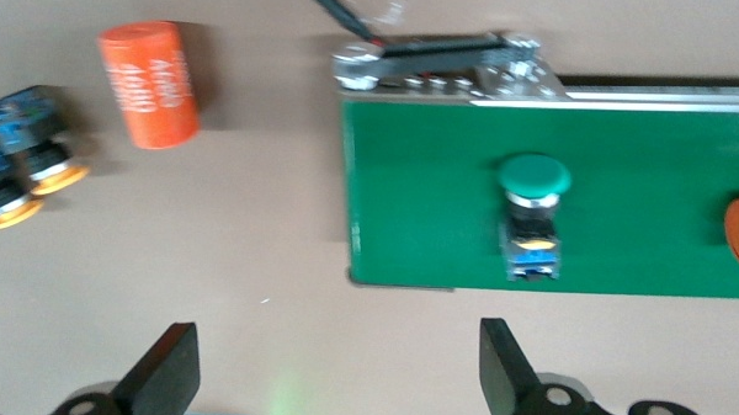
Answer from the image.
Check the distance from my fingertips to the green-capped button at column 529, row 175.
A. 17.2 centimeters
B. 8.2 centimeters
A
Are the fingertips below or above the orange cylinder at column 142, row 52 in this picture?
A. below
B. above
A
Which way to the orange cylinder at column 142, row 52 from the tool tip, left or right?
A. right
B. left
B
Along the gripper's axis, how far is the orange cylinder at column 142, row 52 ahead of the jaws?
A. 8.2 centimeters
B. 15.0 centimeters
B
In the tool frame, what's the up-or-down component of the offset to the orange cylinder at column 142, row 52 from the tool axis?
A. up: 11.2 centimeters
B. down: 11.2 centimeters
A
